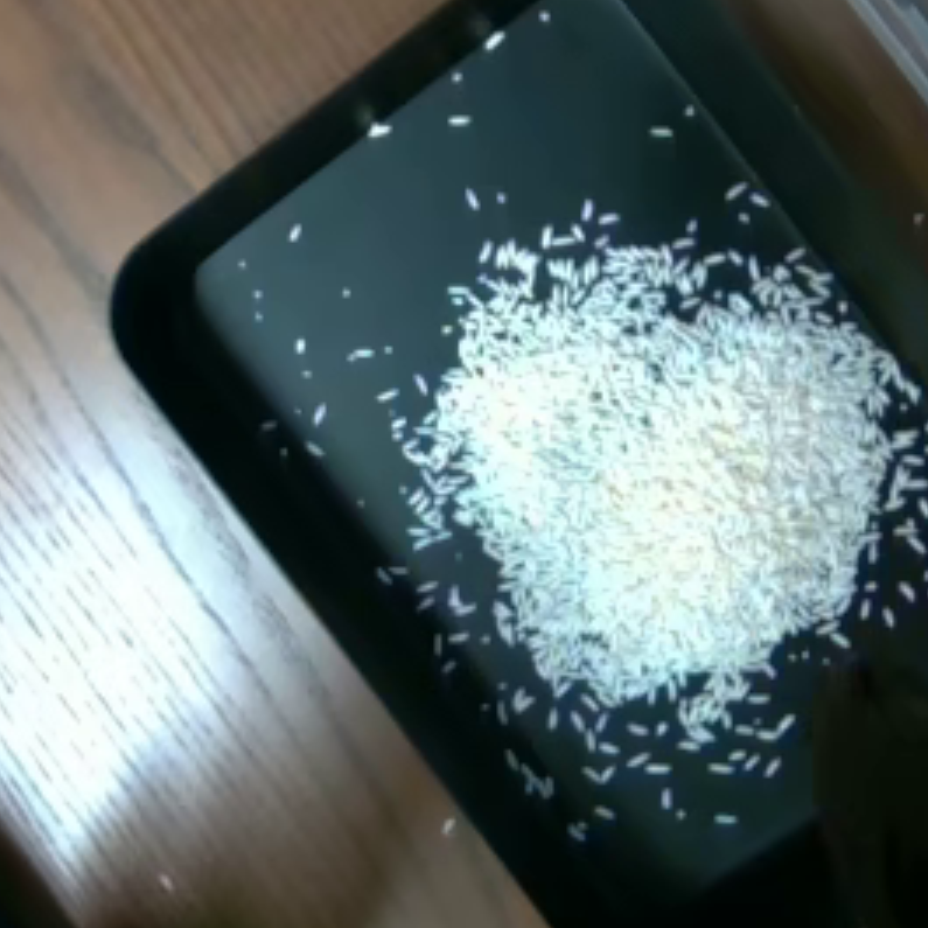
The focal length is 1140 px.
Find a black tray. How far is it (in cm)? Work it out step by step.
Position in the image: (576, 89)
Endpoints: (380, 691), (925, 280)
Span in the image = √((925 − 380)² + (691 − 280)²) = 683 px
Physical span ≈ 20.5 cm
Depth = focal length × physical span / span in the image = 1140 × 20.5 / 683 = 34.2 cm
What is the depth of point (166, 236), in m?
0.348
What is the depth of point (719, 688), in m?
0.346
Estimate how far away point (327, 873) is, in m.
0.369
